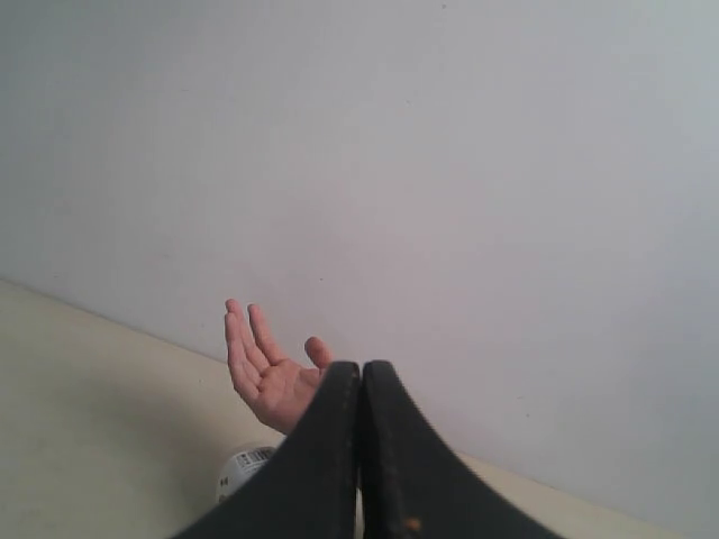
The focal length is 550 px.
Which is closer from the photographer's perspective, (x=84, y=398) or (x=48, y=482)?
(x=48, y=482)

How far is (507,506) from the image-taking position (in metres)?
0.07

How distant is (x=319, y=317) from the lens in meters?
0.71

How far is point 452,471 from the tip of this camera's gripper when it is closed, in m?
0.05

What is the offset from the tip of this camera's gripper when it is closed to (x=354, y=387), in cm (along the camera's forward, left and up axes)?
(-1.8, 0.2, 0.8)

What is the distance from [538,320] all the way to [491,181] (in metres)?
0.17

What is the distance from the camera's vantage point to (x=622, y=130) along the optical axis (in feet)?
1.95

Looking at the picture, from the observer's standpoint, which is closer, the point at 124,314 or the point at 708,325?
the point at 708,325

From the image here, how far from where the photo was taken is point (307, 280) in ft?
2.29

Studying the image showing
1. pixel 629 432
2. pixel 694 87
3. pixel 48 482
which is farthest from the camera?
pixel 629 432

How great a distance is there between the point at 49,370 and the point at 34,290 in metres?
0.20

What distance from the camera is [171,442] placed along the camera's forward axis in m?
0.57

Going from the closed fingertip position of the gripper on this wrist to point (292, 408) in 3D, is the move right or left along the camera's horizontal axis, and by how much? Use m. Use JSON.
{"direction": "left", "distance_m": 0.051}

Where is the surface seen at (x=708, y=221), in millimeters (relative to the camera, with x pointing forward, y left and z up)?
(599, -375, 28)

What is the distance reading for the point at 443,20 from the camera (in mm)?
601

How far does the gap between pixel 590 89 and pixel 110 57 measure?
1.821 feet

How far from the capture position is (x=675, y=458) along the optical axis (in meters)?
0.66

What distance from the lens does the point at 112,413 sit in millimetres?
589

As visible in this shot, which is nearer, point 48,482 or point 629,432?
point 48,482

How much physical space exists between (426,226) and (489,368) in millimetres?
194

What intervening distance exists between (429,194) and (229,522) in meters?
0.60

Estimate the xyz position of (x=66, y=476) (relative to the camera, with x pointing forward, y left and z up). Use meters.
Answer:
(0.494, 0.258, -0.202)

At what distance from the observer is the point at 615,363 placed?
65.1cm

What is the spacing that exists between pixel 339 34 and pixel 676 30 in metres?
0.35

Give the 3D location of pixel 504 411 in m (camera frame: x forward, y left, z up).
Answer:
(0.691, -0.182, -0.203)

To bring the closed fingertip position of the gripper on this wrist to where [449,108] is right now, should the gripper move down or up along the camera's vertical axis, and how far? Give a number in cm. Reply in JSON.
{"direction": "up", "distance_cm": 19.0}

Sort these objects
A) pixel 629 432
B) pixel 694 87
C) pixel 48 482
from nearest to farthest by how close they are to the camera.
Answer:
1. pixel 48 482
2. pixel 694 87
3. pixel 629 432
